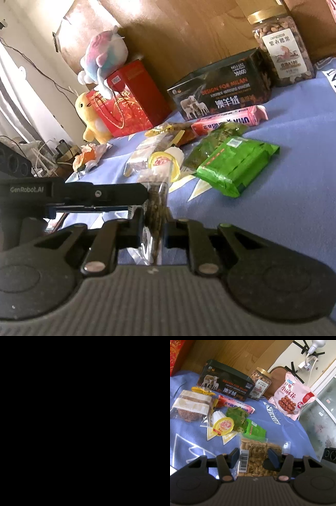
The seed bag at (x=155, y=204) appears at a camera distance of 133 mm.
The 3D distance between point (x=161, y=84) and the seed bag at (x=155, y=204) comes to 508 mm.
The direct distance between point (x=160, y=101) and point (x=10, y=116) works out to 1084 mm.
